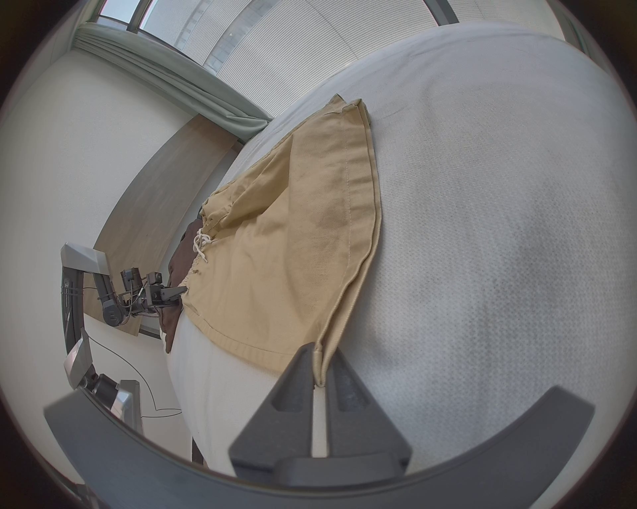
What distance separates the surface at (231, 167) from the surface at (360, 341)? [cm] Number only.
116.9
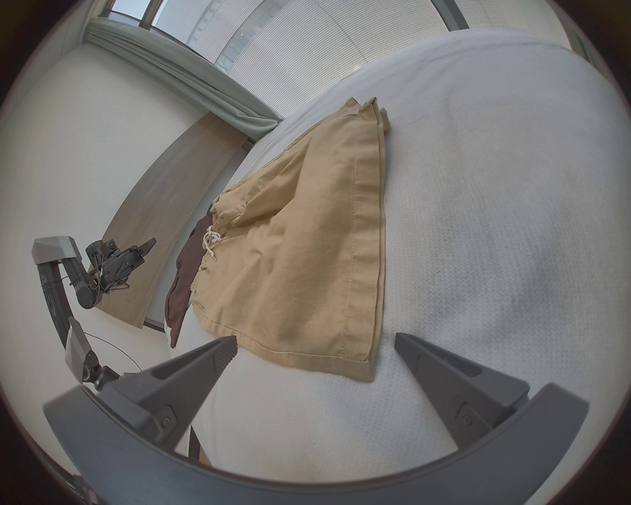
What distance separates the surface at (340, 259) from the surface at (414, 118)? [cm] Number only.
18.0
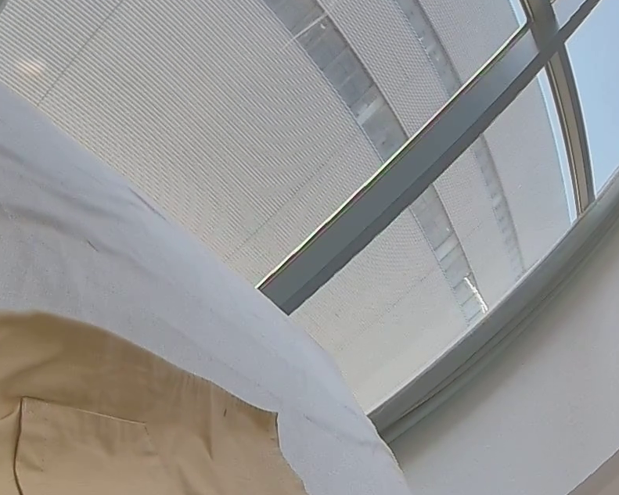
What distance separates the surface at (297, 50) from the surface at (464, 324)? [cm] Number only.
158.3
